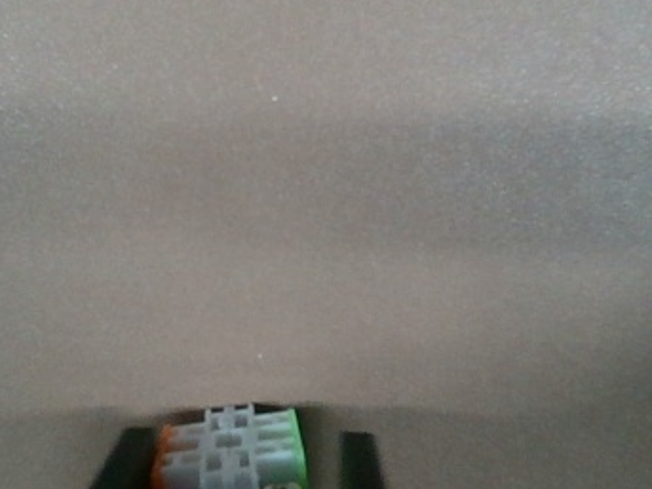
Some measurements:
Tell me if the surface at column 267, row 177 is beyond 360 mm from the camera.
No.

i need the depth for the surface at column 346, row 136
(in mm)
159 mm.

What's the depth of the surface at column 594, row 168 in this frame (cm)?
16.7 cm.

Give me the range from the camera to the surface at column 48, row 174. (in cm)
15.3 cm.

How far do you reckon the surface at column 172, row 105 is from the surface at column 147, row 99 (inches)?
0.2 in.

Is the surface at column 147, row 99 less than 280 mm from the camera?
Yes.

